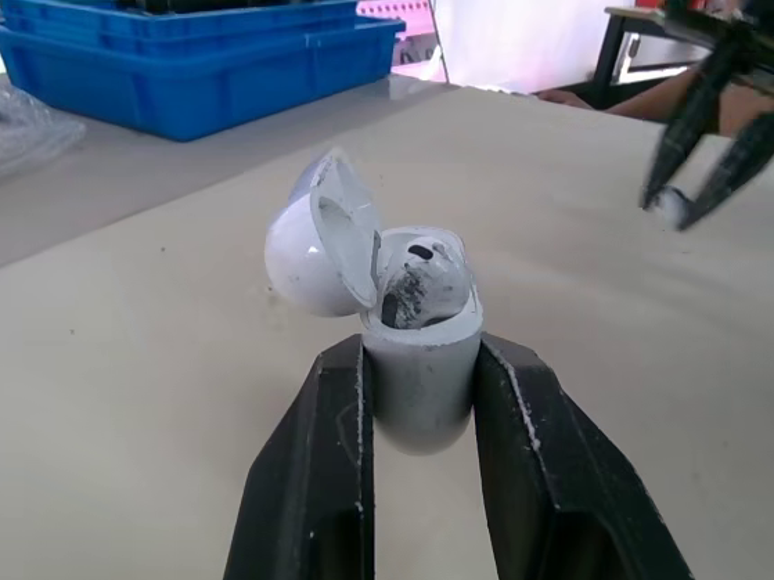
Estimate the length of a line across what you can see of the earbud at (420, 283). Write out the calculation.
Actual span ~ 1.4 cm
Edge pixels: (382, 283), (471, 283)
Span in the image = 471 - 382 = 89 px
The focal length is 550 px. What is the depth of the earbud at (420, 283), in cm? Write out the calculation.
Depth = focal length * actual span / span in the image = 550 * 1.4 / 89 = 8.7 cm
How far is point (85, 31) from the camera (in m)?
0.40
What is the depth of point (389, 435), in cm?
9.2
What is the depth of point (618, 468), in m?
0.07
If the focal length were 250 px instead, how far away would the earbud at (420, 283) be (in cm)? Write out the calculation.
Depth = focal length * actual span / span in the image = 250 * 1.4 / 89 = 3.9 cm
